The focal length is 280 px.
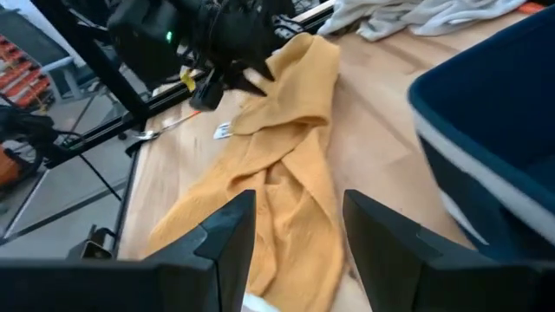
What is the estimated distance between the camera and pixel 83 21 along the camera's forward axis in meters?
0.55

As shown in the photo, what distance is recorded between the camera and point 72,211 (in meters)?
1.95

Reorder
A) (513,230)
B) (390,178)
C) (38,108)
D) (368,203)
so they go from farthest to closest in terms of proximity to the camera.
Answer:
(38,108), (390,178), (513,230), (368,203)

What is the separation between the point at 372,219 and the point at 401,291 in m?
0.02

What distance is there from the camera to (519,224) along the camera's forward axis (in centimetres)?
14.7

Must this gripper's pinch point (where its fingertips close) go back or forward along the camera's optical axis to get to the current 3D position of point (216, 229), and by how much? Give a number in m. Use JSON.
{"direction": "back", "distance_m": 0.038}

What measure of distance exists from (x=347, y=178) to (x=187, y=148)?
12.36 inches

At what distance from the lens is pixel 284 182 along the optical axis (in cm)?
34.5

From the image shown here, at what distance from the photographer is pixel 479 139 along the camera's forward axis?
9.34 inches

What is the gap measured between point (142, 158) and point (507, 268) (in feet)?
1.99

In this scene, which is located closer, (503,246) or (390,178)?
(503,246)

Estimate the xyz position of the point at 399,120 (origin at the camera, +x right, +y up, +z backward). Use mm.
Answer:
(161, 47, -370)

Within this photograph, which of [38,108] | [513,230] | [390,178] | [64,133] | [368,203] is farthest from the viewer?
[38,108]

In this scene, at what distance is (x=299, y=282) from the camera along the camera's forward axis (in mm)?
267

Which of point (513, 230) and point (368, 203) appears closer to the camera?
point (368, 203)

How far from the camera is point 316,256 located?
0.908 feet

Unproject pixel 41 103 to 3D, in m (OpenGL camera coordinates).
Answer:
(-2.855, 0.639, -3.374)

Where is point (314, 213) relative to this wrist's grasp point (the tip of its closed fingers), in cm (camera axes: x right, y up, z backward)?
(3.0, -4.3, -19.4)

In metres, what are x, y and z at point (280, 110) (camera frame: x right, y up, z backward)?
(0.005, 0.069, -0.423)

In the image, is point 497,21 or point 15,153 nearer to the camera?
point 497,21

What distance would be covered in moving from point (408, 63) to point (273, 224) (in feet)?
1.12

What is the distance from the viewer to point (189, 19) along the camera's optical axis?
1.092ft

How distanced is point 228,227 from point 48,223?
8.308ft

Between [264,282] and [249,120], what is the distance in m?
0.28

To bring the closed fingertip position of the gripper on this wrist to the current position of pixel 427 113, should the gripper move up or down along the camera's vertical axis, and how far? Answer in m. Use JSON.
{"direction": "up", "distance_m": 0.046}

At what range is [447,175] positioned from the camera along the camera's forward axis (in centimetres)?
20.1

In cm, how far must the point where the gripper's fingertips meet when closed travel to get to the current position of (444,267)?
5.9
